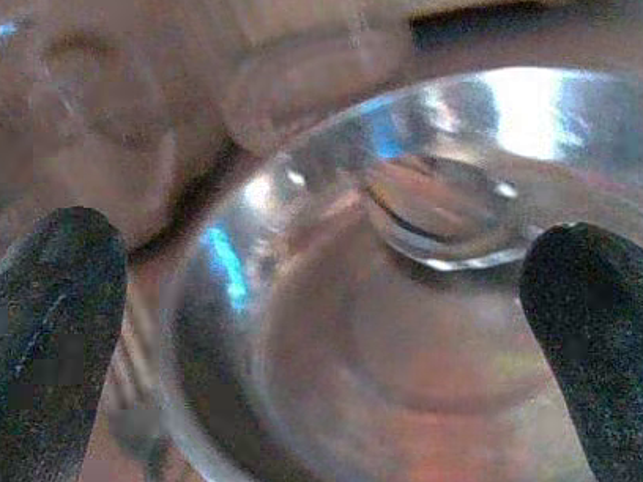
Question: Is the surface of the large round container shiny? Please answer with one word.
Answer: Yes

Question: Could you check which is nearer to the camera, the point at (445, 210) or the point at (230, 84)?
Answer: The point at (445, 210) is closer to the camera.

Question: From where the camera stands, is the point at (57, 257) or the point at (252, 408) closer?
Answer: The point at (57, 257), I think.

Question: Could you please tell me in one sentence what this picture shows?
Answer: It shows a close, slightly blurry view of a shiny metal bowl with a smaller shiny object inside it, seen between two dark gripper fingers.

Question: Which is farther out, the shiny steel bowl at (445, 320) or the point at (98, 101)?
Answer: It would be the point at (98, 101).

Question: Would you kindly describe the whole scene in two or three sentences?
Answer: A large, reflective metal bowl fills much of the view, with a smaller shiny, rounded object near its far side. Two black gripper fingers reach in from the left and right edges. Around the bowl is a brownish surface with some clear, see-through items at the upper left, and the image is rather blurry.

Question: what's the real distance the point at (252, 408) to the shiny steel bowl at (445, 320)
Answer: They're about 5.8cm apart.

